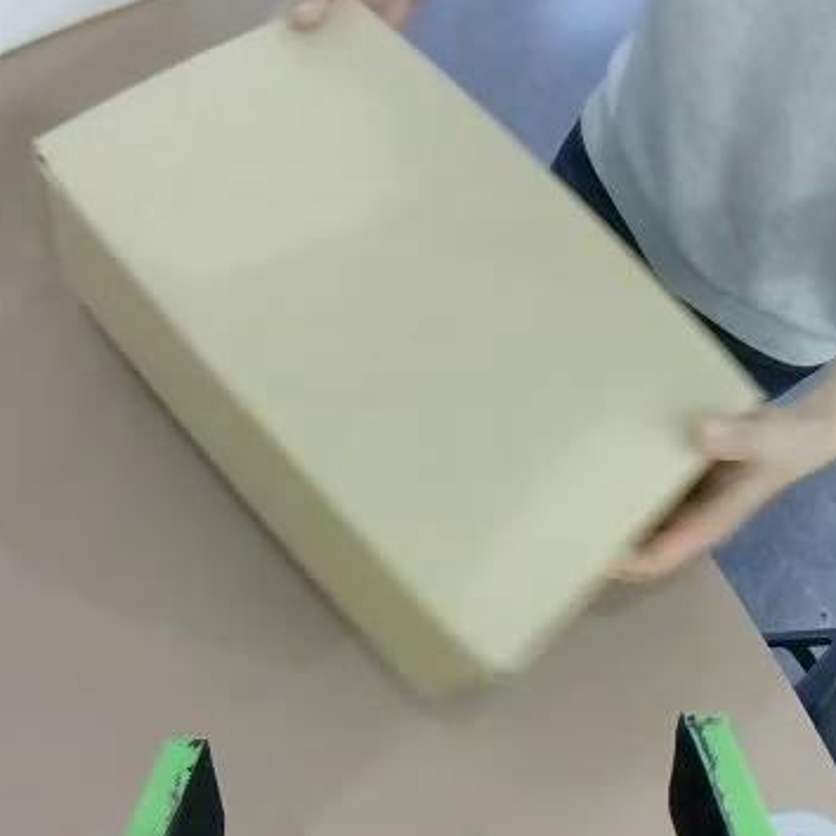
the box at (x=419, y=357) distance from lens - 40.1 centimeters
width (the box at (x=419, y=357)) - 24.0 centimeters
